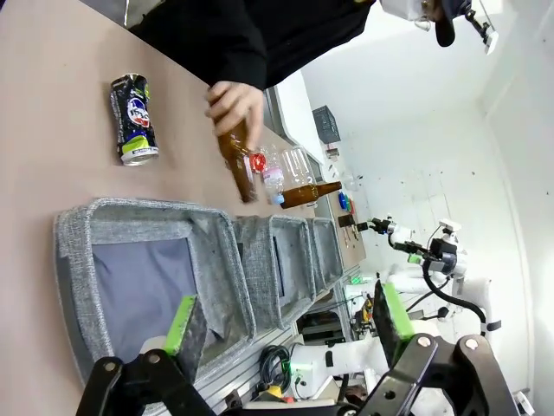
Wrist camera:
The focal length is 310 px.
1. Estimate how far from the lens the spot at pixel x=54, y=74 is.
12.2 inches
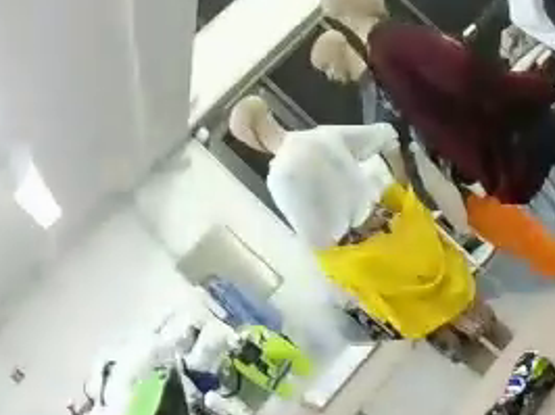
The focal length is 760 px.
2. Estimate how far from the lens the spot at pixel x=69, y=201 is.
185.8 inches
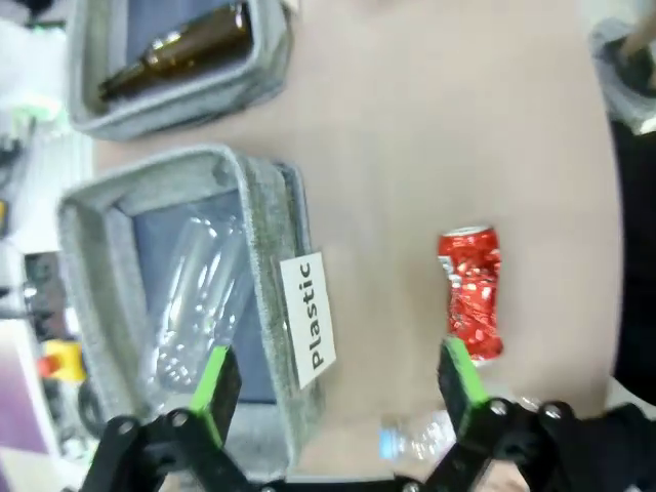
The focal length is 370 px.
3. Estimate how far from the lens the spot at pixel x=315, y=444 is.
14.9 inches
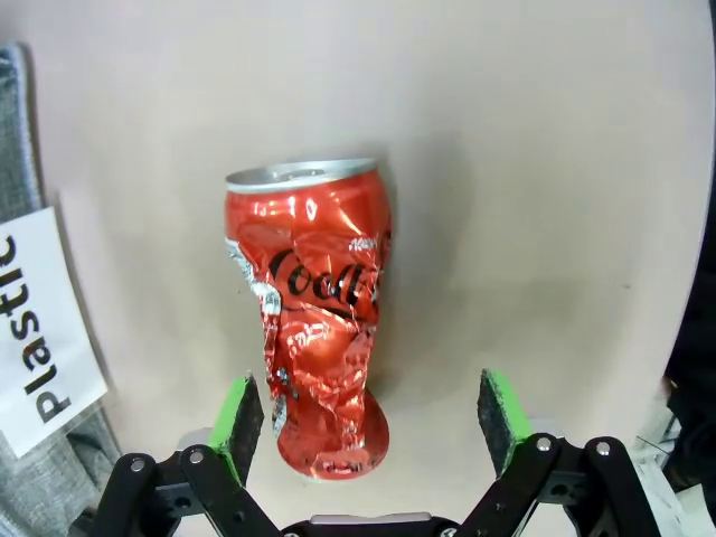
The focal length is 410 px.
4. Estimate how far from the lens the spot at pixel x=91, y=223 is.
6.7 inches
